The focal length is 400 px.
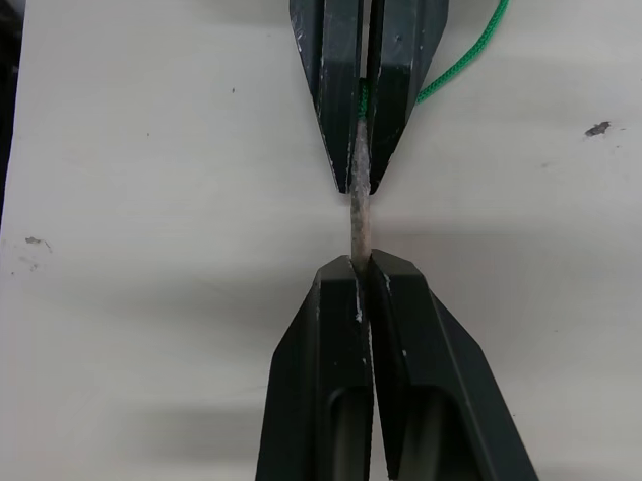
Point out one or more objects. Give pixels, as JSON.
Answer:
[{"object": "lace", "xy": [464, 57]}]

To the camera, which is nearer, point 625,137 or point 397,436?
point 397,436

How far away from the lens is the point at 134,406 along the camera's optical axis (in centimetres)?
10.3

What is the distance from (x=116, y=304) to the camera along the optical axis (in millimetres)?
105

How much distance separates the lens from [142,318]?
0.105 m

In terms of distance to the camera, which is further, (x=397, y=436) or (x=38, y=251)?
(x=38, y=251)

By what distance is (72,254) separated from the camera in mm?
107

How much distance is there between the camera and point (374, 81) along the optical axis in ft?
0.272

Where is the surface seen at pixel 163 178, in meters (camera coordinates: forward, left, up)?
(0.109, 0.044, 0.017)

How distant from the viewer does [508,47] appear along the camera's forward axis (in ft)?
0.368

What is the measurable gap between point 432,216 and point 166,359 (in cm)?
7.9

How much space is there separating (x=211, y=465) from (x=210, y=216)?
64mm

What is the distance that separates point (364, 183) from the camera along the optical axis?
95 millimetres

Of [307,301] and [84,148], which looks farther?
[84,148]

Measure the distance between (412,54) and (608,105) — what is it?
0.073 metres

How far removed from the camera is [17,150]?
11.0 cm

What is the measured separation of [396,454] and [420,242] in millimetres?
53

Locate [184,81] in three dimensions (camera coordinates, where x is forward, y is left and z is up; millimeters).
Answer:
(112, 39, 45)
